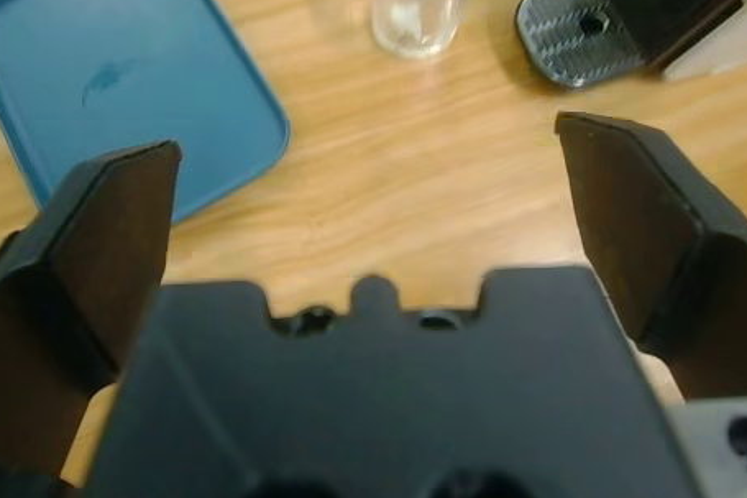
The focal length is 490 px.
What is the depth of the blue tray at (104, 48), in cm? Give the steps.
Real size ≈ 17.2 cm
Edges: (7, 139), (231, 27)
Size in pixels = √((231 − 7)² + (139 − 27)²) = 250 px
Distance = focal length × real size / size in pixels = 490 × 17.2 / 250 = 33.7 cm
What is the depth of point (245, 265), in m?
0.322
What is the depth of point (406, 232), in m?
0.330
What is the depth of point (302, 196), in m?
0.335
